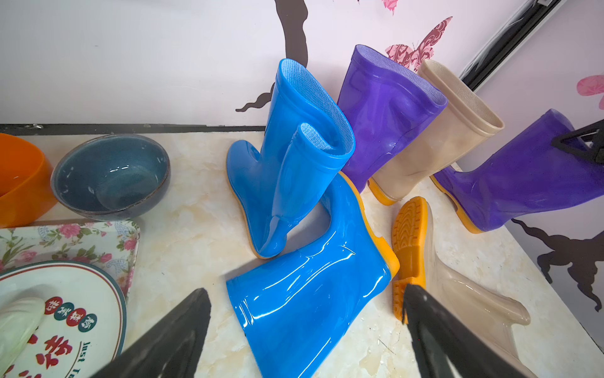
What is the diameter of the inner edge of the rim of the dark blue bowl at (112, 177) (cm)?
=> 12.7
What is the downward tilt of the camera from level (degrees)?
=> 54
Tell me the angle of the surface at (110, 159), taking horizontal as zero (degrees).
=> 58
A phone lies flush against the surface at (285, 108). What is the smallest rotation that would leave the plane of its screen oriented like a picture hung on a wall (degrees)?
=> 1
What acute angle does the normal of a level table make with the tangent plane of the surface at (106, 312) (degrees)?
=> 68
